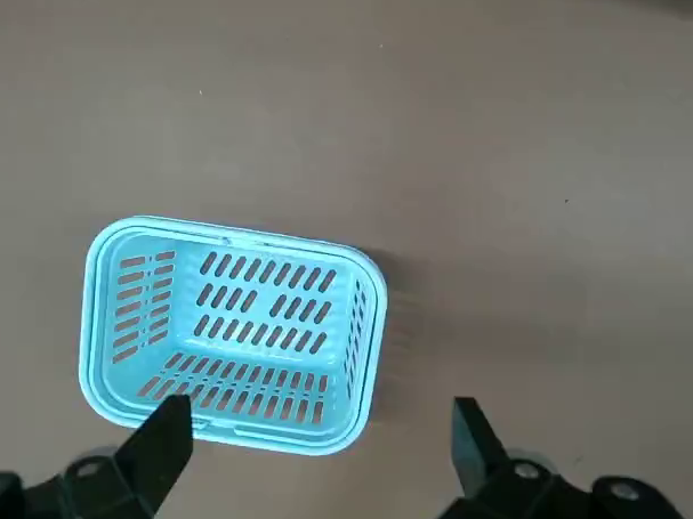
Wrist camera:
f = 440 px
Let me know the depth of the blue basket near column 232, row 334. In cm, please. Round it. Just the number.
66
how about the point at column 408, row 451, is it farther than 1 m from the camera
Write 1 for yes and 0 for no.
0
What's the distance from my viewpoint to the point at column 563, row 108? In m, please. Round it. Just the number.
0.61
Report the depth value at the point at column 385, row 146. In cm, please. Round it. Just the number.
62
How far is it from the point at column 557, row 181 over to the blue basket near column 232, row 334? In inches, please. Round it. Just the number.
20
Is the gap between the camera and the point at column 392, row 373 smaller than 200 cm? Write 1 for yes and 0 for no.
1
